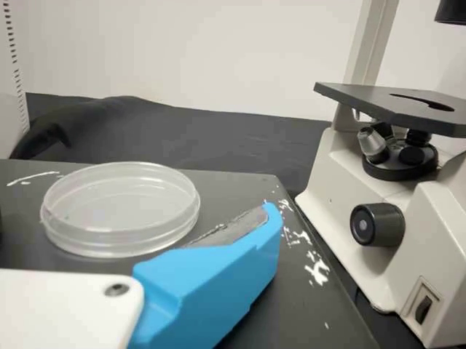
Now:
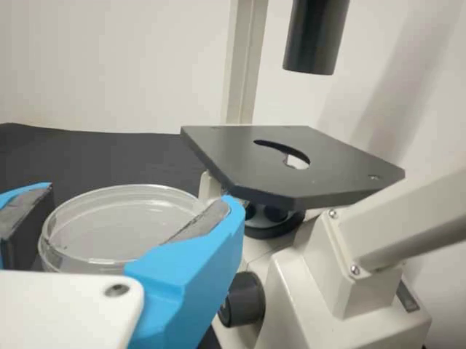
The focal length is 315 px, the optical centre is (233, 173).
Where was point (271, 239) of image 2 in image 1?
[404, 181]
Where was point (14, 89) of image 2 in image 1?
[135, 67]
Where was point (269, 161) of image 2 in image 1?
[414, 105]
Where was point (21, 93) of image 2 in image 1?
[140, 71]
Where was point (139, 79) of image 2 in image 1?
[240, 61]
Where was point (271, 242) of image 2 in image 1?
[405, 183]
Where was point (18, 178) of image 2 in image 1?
[147, 137]
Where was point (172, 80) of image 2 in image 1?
[271, 61]
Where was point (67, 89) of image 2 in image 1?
[178, 69]
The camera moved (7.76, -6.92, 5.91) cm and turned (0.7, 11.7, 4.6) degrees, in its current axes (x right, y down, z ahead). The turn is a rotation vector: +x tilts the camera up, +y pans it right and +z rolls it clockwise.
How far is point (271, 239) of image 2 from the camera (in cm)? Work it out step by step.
Same point in image 1: (404, 181)
Lens distortion: small
Corrected for the turn = (404, 181) rotated by (-0.7, -11.7, -4.6) degrees = (328, 174)
Shift in y = 174 − 239 = -65 px
Pixels from centre = 174 − 173 = 1 px
Depth = (focal length × move down − pixels from centre × move ahead) ÷ shift = (315 × (-6.92) − 1 × 5.91) ÷ (-65) = (-2179.8 − 5.91) ÷ (-65) = -2185.71 ÷ (-65) = 33.6 cm
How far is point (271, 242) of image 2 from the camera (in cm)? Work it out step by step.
Same point in image 1: (405, 183)
Lens distortion: small
Corrected for the turn = (405, 183) rotated by (-0.7, -11.7, -4.6) degrees = (329, 176)
Shift in y = 176 − 242 = -66 px
Pixels from centre = 176 − 173 = 3 px
Depth = (focal length × move down − pixels from centre × move ahead) ÷ shift = (315 × (-6.92) − 3 × 5.91) ÷ (-66) = (-2179.8 − 17.73) ÷ (-66) = -2197.53 ÷ (-66) = 33.3 cm
